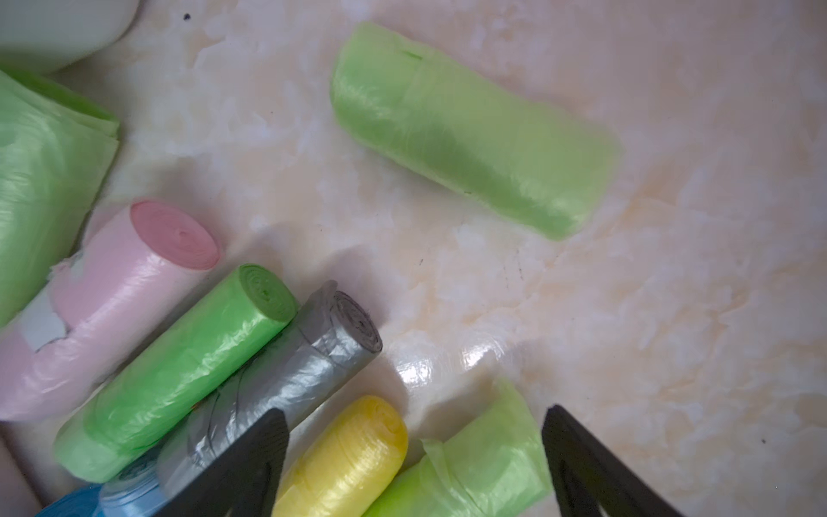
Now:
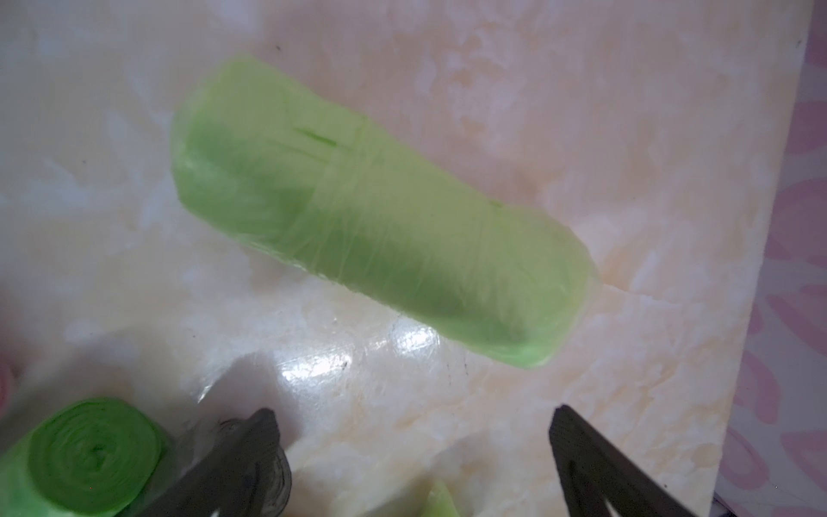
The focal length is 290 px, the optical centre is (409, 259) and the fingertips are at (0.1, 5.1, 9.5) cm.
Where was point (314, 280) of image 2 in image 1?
[400, 191]
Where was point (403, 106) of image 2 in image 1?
[463, 58]
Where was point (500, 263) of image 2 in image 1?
[533, 148]
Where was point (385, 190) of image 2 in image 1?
[451, 87]
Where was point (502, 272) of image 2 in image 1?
[534, 156]
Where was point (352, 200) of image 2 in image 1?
[432, 91]
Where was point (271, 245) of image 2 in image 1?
[378, 140]
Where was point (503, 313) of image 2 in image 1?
[536, 187]
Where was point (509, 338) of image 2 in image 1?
[542, 207]
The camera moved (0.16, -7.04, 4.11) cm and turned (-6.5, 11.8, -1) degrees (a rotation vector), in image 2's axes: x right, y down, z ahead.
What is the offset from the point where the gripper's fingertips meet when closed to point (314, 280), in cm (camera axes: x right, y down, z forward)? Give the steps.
Match in image 1: (400, 191)
Lens distortion: small
With the camera's turn undone = (400, 191) rotated by (6.5, -11.8, 1) degrees = (339, 152)
Parallax in y = 152 - 280 = -128 px
Pixels from centre = 152 - 259 = -107 px
Depth = (focal length * move down - pixels from centre * move ahead) / parallax = (290 * (-7.04) - (-107) * 4.11) / (-128) = (-2041.6 - (-439.77)) / (-128) = -1601.83 / (-128) = 12.5 cm
Right of the camera = (x - centre x) * depth / focal length = (314 - 409) * 12.5 / 290 = -4.1 cm
Down from the camera = (y - centre y) * depth / focal length = (280 - 259) * 12.5 / 290 = 0.9 cm
Offset = (right, down, depth) - fingertips = (-4.1, 0.9, 12.5) - (0.1, 5.1, 9.5) = (-4.2, -4.2, 3.0) cm
Is that point where the fingertips would close? no
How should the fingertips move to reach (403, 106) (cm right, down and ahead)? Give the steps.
Match in image 1: (463, 58)
Lens distortion: small, but non-square pixels can throw off triangulation
Estimated depth: about 12.3 cm
Right of the camera: about -0.3 cm
Down from the camera: about -6.1 cm
Offset = (right, down, depth) - fingertips = (-0.3, -6.1, 12.3) - (0.1, 5.1, 9.5) = (-0.4, -11.2, 2.8) cm
Is that point where the fingertips would close? no
